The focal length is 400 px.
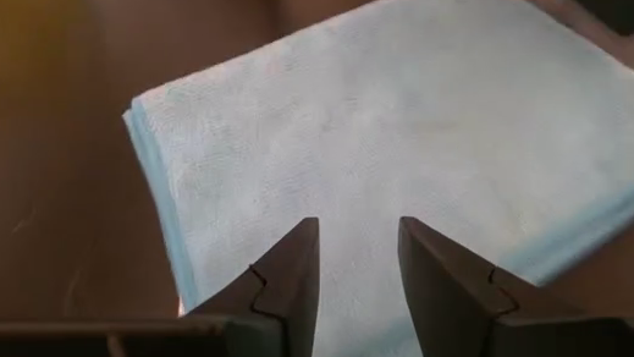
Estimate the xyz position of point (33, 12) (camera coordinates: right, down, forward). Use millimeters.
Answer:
(-183, -107, 254)

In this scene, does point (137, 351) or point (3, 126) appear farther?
point (3, 126)

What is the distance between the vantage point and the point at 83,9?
0.825 feet

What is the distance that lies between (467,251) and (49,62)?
9.79 inches

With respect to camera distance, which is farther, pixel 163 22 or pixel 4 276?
pixel 163 22

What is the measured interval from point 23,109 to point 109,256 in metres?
0.109

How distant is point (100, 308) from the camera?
151 mm

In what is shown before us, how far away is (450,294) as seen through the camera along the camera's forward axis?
0.073 metres

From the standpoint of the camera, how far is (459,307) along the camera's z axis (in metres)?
0.069

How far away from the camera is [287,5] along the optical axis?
0.769 feet

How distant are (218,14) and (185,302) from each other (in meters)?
0.171

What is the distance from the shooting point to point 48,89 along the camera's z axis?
215 mm

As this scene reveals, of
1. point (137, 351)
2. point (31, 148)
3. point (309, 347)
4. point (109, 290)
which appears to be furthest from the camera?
point (31, 148)

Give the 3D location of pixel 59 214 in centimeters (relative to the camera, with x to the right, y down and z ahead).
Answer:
(-11.3, 1.6, 17.5)

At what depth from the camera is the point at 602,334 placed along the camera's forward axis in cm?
3.9

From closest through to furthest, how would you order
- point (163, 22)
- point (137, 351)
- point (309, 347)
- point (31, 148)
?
point (137, 351)
point (309, 347)
point (31, 148)
point (163, 22)

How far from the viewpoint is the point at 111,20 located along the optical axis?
0.797 feet

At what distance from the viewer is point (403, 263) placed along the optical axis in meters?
0.101

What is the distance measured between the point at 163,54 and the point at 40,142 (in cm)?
7.7

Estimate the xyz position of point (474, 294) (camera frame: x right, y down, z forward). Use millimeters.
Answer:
(26, 19, 65)

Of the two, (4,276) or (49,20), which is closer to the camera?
(4,276)

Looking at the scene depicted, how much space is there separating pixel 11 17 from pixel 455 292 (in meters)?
0.313

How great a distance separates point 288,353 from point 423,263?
0.120 ft
